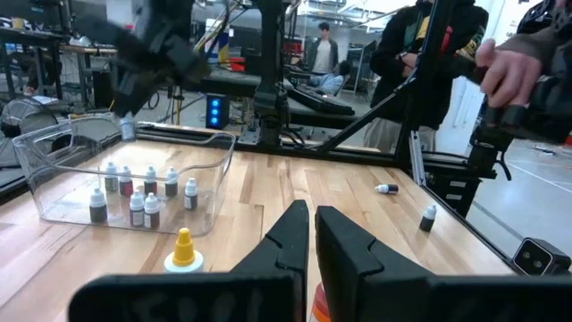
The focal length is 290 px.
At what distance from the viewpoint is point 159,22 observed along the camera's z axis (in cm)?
35.4

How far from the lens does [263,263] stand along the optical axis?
61 millimetres

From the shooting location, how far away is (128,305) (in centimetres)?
3.5

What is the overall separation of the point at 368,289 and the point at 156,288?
0.039 metres

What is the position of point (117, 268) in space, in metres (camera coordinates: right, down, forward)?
(-0.164, 0.101, 0.275)

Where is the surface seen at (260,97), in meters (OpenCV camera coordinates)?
(-0.064, -0.151, 0.666)

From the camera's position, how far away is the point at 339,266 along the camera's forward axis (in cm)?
7.3

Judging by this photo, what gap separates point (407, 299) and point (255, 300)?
0.074 feet

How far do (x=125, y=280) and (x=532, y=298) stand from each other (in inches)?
1.97

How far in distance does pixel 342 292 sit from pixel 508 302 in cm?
4.0

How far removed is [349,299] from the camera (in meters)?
0.066

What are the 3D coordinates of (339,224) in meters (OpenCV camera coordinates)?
(0.015, 0.018, 0.084)

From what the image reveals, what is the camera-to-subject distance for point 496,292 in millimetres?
35

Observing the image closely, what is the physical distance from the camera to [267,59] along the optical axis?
2.097 feet

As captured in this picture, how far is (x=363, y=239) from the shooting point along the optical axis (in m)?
0.074

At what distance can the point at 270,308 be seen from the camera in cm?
3.6

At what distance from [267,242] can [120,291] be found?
0.132ft
